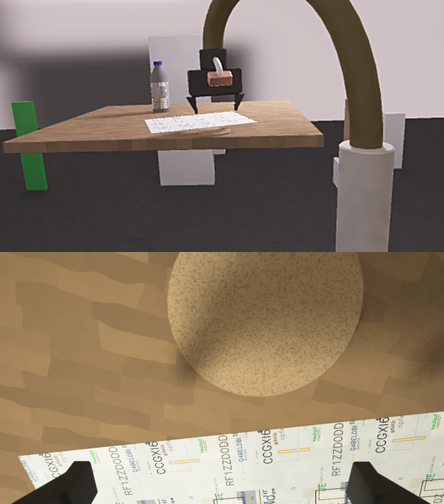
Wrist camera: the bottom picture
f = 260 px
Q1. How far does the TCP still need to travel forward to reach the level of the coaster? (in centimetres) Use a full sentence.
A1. In the gripper's forward direction, the gap from the tips to the coaster measures 3.8 cm.

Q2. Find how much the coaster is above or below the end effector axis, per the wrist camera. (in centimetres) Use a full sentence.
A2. Aligning the fingers with the coaster, as seen in the wrist camera, takes a vertical move of 5.7 cm up.

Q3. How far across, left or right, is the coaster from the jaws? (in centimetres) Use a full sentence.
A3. Compared with the fingertips, the coaster sits off to the side by 1.9 cm to the right.

